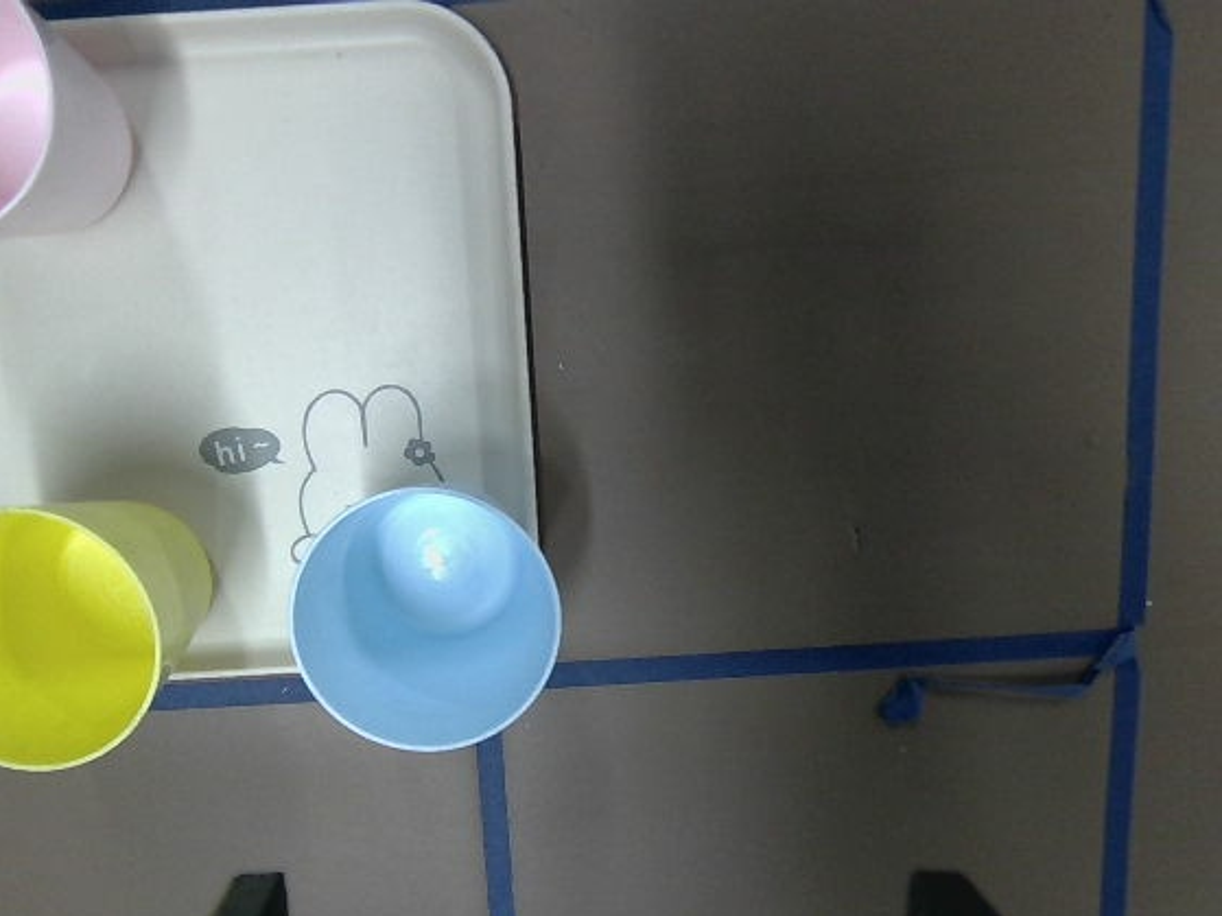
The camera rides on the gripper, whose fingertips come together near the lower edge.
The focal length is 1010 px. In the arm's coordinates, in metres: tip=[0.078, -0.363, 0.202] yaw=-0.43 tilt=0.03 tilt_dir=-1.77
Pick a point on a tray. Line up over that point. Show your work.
Tray: pixel (283, 337)
Where the gripper would land: (561, 600)
Gap right in the image ≈ -0.096 m
Gap up in the image ≈ 0.098 m
Image right, in the arm's axes = (cos(yaw), sin(yaw)) = (cos(-0.43), sin(-0.43)) = (0.909, -0.417)
Image up, in the arm's axes = (-sin(yaw), cos(yaw)) = (0.417, 0.909)
Move = gap right * image right + gap up * image up = -0.096 * (0.909, -0.417) + 0.098 * (0.417, 0.909) = (-0.046, 0.129) m
New position = tip + move = (0.078, -0.363) + (-0.046, 0.129) = (0.032, -0.234) m
Length of the move = sqrt((-0.046)^2 + 0.129^2) = 0.137 m
Lined up before moving (within 0.02 m)? 0.137 >= 0.02, so no
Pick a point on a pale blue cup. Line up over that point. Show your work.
Pale blue cup: pixel (423, 602)
Where the gripper would land: (561, 600)
Gap right in the image ≈ -0.051 m
Gap up in the image ≈ 0.002 m
Image right, in the arm's axes = (cos(yaw), sin(yaw)) = (cos(-0.43), sin(-0.43)) = (0.909, -0.417)
Image up, in the arm's axes = (-sin(yaw), cos(yaw)) = (0.417, 0.909)
Move = gap right * image right + gap up * image up = -0.051 * (0.909, -0.417) + 0.002 * (0.417, 0.909) = (-0.046, 0.023) m
New position = tip + move = (0.078, -0.363) + (-0.046, 0.023) = (0.032, -0.340) m
Length of the move = sqrt((-0.046)^2 + 0.023^2) = 0.051 m
Lined up before moving (within 0.02 m)? 0.051 >= 0.02, so no
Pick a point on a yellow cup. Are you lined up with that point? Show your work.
Yellow cup: pixel (44, 621)
Where the gripper would land: (561, 600)
Gap right in the image ≈ -0.173 m
Gap up in the image ≈ 0.004 m
Image right, in the arm's axes = (cos(yaw), sin(yaw)) = (cos(-0.43), sin(-0.43)) = (0.909, -0.417)
Image up, in the arm's axes = (-sin(yaw), cos(yaw)) = (0.417, 0.909)
Move = gap right * image right + gap up * image up = -0.173 * (0.909, -0.417) + 0.004 * (0.417, 0.909) = (-0.156, 0.076) m
New position = tip + move = (0.078, -0.363) + (-0.156, 0.076) = (-0.078, -0.287) m
Length of the move = sqrt((-0.156)^2 + 0.076^2) = 0.174 m
Lined up (within 0.02 m)? 0.174 >= 0.02, so no
